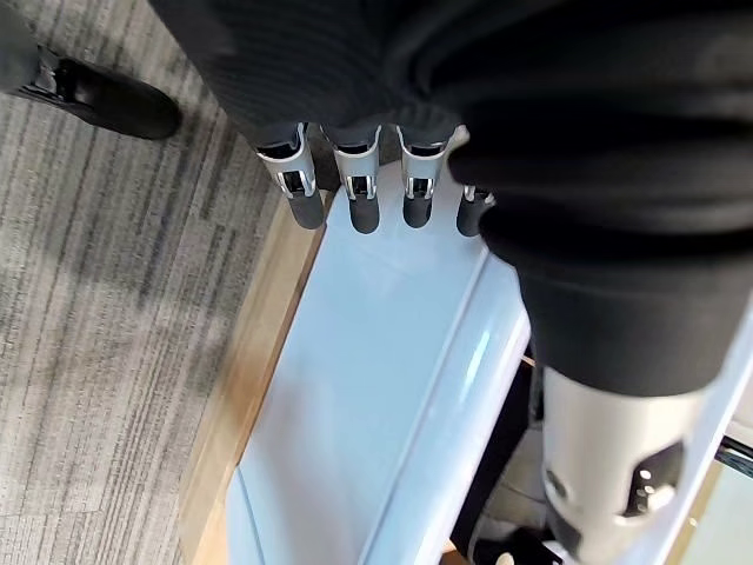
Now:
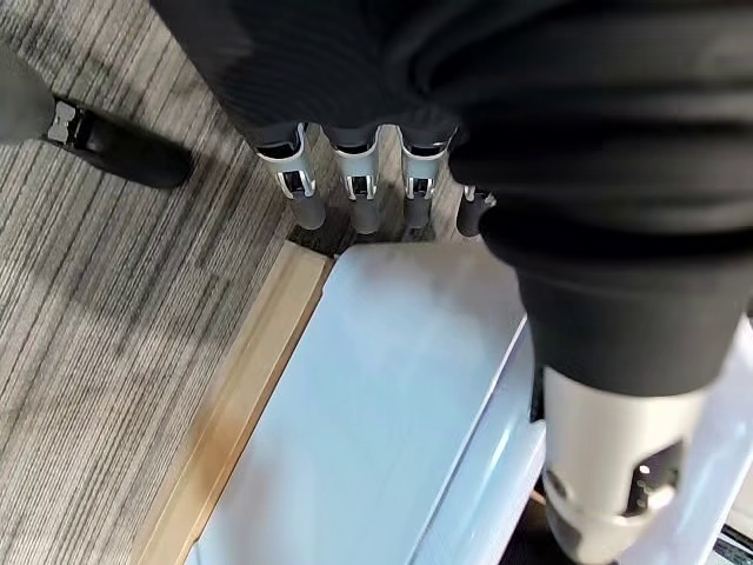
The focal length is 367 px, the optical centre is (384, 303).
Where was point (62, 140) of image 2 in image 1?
[51, 91]
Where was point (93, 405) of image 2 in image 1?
[123, 358]
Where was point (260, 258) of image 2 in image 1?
[262, 206]
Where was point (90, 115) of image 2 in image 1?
[72, 65]
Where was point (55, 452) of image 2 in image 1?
[95, 404]
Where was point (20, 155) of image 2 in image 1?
[12, 116]
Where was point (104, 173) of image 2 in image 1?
[96, 128]
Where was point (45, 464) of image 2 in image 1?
[87, 416]
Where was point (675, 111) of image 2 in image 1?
on the gripper
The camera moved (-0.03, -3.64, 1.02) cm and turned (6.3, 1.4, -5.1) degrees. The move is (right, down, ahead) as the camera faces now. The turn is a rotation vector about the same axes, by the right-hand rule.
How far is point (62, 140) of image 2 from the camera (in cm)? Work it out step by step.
In image 1: (51, 91)
Lens distortion: small
Without the rotation = (51, 91) rotated by (-6.3, -1.4, 5.1) degrees = (73, 111)
Disparity in y = 111 − 140 = -29 px
Pixels from centre = 111 − 303 = -192 px
Depth = (focal length × move down − pixels from centre × move ahead) ÷ disparity = (367 × (-3.64) − (-192) × 1.02) ÷ (-29) = (-1335.88 − (-195.84)) ÷ (-29) = -1140.04 ÷ (-29) = 39.3 cm
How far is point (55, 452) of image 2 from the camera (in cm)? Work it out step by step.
In image 1: (95, 404)
Lens distortion: small
Without the rotation = (95, 404) rotated by (-6.3, -1.4, 5.1) degrees = (60, 423)
Disparity in y = 423 − 452 = -29 px
Pixels from centre = 423 − 303 = 120 px
Depth = (focal length × move down − pixels from centre × move ahead) ÷ disparity = (367 × (-3.64) − 120 × 1.02) ÷ (-29) = (-1335.88 − 122.4) ÷ (-29) = -1458.28 ÷ (-29) = 50.3 cm
